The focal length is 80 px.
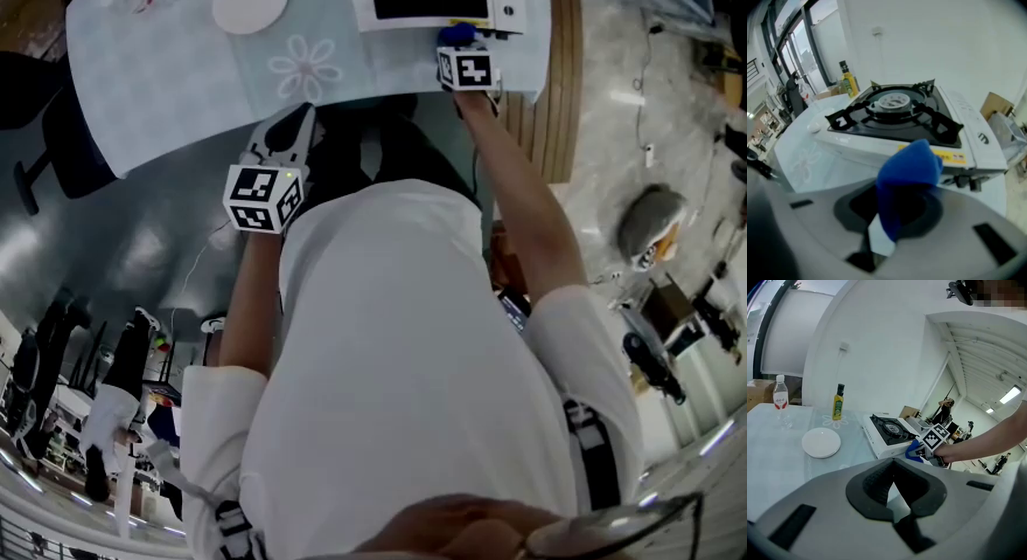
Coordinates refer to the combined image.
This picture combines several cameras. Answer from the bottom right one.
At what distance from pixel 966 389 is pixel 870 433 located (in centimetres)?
515.7

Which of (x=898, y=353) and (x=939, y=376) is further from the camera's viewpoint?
(x=939, y=376)

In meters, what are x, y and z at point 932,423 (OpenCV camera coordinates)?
(1.187, 0.098, 1.990)

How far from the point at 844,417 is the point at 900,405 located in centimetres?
128.7

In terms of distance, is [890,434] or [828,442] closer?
[828,442]

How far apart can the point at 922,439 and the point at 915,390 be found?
1559 millimetres

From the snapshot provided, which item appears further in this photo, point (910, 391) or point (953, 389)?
point (953, 389)

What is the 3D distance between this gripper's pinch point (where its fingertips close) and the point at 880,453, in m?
0.214

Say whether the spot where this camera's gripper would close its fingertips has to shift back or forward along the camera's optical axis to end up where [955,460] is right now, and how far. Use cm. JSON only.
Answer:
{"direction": "forward", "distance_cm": 10.6}

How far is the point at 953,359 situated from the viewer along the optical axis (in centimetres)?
151.0

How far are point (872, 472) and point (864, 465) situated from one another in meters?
0.020

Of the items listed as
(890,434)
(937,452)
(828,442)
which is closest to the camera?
(937,452)

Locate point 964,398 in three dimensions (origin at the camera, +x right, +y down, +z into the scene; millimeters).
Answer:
(4631, -1283, 3649)

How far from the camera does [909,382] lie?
4.596ft

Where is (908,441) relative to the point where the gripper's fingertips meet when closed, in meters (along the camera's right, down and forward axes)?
(0.096, 0.061, 0.297)

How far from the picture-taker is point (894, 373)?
1.157 metres

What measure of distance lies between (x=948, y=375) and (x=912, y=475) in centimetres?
325.4

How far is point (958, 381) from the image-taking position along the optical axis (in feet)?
7.987

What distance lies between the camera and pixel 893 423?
51.3 centimetres

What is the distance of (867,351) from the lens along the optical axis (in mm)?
817

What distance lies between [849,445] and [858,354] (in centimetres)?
100.7

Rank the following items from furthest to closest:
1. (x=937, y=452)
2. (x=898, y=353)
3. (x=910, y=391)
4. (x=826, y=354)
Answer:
(x=910, y=391) > (x=898, y=353) > (x=826, y=354) > (x=937, y=452)

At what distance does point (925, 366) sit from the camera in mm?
1336

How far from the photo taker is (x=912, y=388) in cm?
151.8

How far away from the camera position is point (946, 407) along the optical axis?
167.9 centimetres

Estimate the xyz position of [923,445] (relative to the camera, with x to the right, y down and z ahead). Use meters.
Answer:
(0.143, 0.104, 0.300)

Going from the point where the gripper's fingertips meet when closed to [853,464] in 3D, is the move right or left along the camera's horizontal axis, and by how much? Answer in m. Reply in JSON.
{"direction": "left", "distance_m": 0.142}
